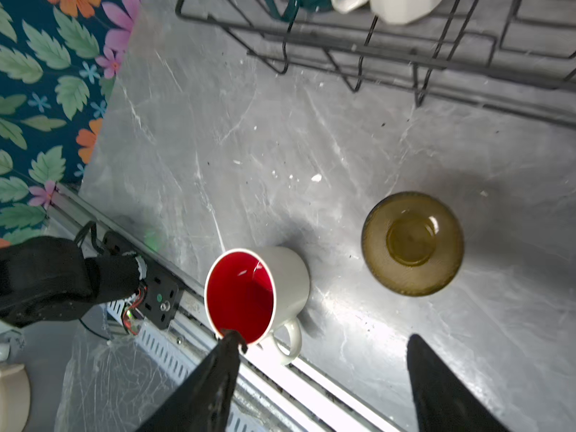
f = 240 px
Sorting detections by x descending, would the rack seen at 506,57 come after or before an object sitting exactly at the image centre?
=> Before.
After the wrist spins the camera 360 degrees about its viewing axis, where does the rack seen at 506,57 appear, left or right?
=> Right.
